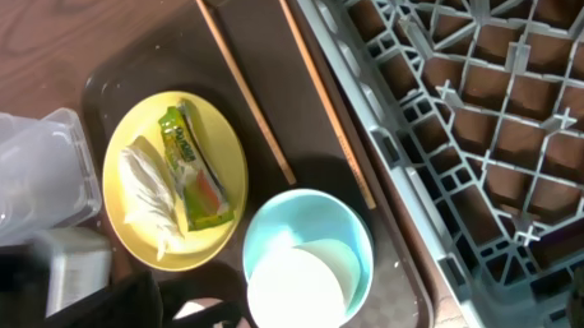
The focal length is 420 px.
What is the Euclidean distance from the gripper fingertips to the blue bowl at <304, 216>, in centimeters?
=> approx 26.9 cm
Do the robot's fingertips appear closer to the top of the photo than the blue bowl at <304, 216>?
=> no
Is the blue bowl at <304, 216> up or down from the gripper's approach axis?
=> down
